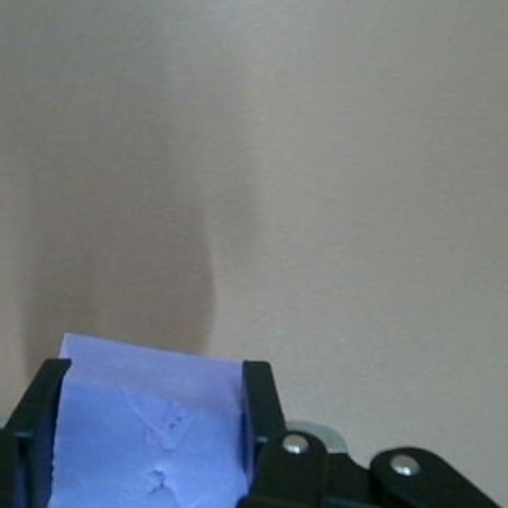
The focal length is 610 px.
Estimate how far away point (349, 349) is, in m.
0.237
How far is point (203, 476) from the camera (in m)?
0.133
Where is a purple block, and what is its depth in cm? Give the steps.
Pixel: (148, 469)
Endpoints: (55, 445), (243, 477)
Size in pixels = sqrt((243 - 55)^2 + (477 - 445)^2) = 191 px
Actual size ≈ 4.3 cm
Distance from the camera = focal length * actual size / size in pixels = 610 * 4.3 / 191 = 13.7 cm
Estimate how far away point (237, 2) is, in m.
0.242
